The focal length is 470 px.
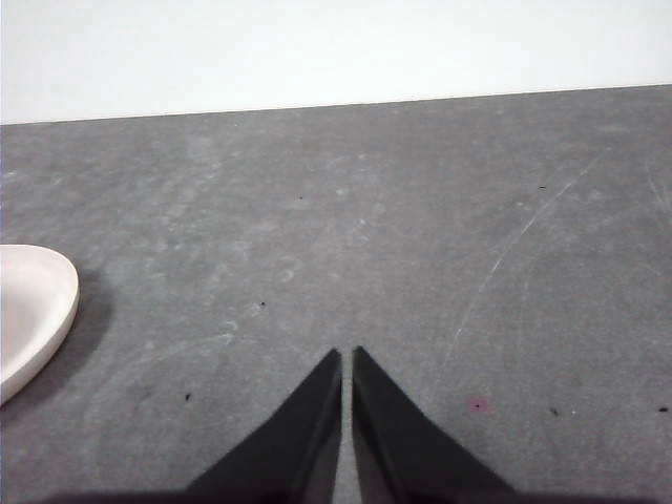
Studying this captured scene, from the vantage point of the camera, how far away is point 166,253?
0.398 m

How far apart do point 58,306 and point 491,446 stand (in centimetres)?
29.6

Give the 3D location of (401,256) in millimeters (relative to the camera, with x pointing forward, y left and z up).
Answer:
(368, -45, -5)

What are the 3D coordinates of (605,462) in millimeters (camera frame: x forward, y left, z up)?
(219, -120, -98)

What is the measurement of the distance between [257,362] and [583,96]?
60.0 cm

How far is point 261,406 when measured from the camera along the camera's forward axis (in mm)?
258

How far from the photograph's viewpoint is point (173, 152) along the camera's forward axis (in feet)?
1.944

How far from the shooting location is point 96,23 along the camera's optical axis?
66.0 cm

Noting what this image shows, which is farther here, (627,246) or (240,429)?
(627,246)

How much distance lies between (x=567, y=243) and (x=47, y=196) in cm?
51.3

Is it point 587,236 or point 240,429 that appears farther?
point 587,236

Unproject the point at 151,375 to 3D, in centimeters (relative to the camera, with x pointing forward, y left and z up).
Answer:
(28.4, 11.5, -7.5)

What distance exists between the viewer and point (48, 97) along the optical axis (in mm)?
720

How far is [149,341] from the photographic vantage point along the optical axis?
0.308 meters

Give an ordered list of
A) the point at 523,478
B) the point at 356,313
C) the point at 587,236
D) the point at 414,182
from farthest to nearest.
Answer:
the point at 414,182, the point at 587,236, the point at 356,313, the point at 523,478

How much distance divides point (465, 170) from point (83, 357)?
0.377 metres

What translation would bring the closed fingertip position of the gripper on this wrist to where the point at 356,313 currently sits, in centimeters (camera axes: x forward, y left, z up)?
(19.3, -0.7, -1.3)

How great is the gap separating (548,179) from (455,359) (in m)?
0.261

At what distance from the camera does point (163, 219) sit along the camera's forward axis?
44.7 cm

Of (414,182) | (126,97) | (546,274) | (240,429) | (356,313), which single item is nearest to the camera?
(240,429)

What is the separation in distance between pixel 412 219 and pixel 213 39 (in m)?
0.437

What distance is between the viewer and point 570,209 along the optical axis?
40.8 cm

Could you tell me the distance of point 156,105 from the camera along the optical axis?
2.356 feet

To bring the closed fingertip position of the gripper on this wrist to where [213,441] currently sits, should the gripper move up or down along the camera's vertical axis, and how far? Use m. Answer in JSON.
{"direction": "down", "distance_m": 0.068}

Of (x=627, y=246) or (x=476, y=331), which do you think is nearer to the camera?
(x=476, y=331)

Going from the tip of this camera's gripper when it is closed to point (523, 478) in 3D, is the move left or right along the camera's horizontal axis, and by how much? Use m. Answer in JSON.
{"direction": "right", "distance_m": 0.080}

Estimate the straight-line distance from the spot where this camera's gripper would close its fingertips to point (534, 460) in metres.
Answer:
0.150
